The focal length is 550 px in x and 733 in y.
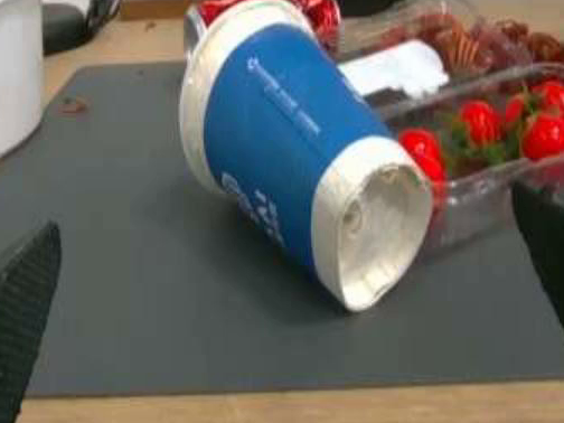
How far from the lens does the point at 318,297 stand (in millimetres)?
253

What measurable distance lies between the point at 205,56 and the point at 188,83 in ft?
0.04

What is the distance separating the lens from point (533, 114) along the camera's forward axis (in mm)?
329

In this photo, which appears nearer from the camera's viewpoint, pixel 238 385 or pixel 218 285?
pixel 238 385

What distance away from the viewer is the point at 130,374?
8.40 inches

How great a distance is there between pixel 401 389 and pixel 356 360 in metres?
0.02

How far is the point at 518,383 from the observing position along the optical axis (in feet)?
0.70

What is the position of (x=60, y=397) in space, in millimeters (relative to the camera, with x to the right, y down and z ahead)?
(-84, 53, 204)

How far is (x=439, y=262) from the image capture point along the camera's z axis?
274 mm

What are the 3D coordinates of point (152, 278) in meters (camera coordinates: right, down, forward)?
(-0.063, 0.024, 0.263)

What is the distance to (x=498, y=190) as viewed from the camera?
280 millimetres

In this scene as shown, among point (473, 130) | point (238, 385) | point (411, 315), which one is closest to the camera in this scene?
point (238, 385)

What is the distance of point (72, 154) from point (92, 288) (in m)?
0.14

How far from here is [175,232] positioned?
0.968 ft

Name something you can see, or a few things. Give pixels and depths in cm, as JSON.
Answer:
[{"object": "blue paper cup", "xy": [294, 168], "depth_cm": 23.0}]

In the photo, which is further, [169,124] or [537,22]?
[537,22]

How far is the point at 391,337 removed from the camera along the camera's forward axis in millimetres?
232

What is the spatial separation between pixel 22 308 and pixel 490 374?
17.6cm
